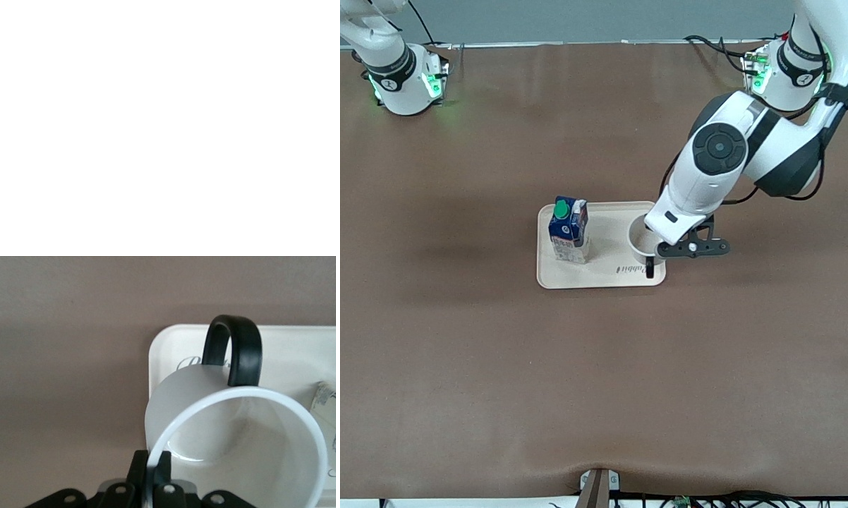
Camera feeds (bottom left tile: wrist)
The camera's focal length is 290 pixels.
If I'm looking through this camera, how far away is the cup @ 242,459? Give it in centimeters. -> I'd say 21.1 centimeters.
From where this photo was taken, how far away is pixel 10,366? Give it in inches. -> 12.3 inches, roughly.
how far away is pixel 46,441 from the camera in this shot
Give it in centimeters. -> Roughly 33.7 centimeters from the viewpoint.
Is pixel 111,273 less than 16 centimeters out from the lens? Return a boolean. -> false
